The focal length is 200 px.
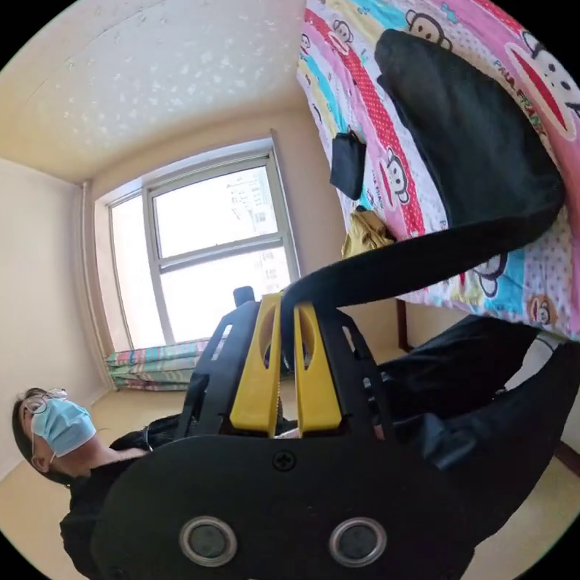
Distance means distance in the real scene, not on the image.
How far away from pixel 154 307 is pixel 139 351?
1.464 ft

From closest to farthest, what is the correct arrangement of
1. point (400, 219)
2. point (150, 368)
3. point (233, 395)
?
point (233, 395) → point (400, 219) → point (150, 368)

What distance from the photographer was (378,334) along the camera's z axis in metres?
1.552

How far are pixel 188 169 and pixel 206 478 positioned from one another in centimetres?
204.8

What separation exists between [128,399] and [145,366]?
1.330 ft

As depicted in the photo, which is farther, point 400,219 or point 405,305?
point 405,305

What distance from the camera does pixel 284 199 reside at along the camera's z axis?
4.641 feet

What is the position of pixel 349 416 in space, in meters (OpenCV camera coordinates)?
(0.020, 0.042, 0.058)

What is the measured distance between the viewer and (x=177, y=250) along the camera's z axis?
162.2 centimetres

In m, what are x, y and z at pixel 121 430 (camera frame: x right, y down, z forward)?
(-1.191, 0.977, 0.906)

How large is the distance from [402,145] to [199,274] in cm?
163.3

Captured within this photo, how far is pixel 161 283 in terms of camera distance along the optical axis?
1625mm

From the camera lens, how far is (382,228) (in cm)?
64.1

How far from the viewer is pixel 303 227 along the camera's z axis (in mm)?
1425

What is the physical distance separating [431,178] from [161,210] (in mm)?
2019

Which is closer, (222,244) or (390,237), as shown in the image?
(390,237)

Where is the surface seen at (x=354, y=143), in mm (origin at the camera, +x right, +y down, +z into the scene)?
(251, -565, 650)

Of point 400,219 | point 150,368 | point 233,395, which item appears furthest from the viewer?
point 150,368

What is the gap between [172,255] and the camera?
5.332 ft

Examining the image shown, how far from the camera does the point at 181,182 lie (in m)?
1.562

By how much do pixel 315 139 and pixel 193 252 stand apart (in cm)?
136.3

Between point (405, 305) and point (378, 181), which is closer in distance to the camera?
point (378, 181)

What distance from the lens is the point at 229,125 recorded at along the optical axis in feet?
4.372
